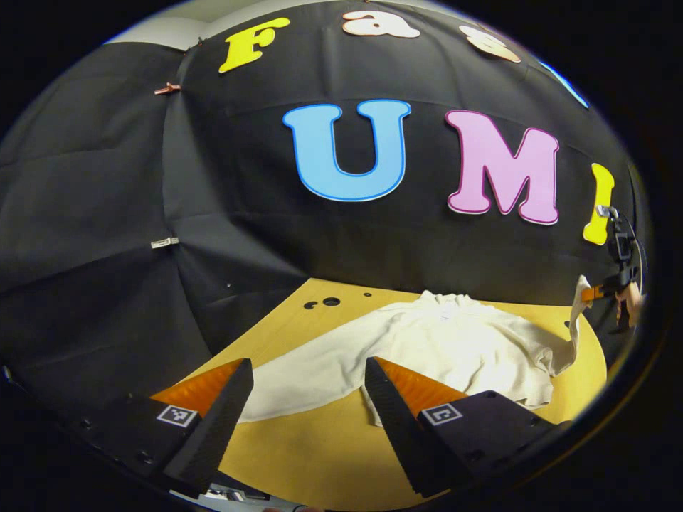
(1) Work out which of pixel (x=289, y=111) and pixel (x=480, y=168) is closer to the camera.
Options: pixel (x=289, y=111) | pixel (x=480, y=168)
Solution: pixel (x=480, y=168)
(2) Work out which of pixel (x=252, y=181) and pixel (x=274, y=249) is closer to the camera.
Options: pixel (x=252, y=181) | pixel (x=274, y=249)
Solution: pixel (x=252, y=181)
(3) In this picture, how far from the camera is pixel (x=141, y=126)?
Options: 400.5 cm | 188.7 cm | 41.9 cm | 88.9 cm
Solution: 41.9 cm
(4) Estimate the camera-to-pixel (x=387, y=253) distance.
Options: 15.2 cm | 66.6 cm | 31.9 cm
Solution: 66.6 cm
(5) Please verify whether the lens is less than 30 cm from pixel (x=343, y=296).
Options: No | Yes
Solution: No
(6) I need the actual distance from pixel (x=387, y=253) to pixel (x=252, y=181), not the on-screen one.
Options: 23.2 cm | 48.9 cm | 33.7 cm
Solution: 48.9 cm
